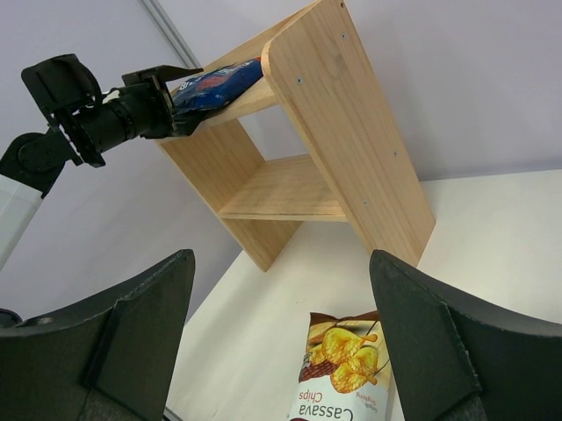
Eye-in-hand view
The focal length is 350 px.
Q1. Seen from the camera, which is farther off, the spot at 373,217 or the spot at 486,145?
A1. spot at 486,145

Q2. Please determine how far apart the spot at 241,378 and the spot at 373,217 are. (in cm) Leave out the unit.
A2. 41.6

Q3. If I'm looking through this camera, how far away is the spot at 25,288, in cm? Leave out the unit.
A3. 71.2

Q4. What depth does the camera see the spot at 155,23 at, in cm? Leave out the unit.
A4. 91.5

